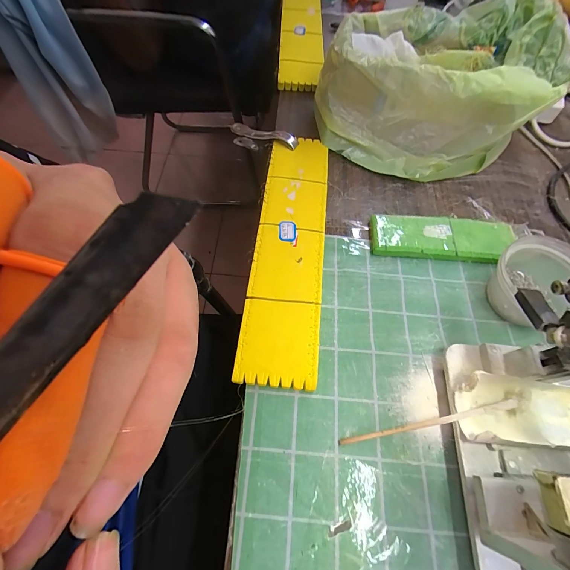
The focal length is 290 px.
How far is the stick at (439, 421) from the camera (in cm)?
25.9
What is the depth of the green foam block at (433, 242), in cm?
36.9
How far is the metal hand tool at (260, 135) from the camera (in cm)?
45.1
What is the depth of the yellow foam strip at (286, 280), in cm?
35.4
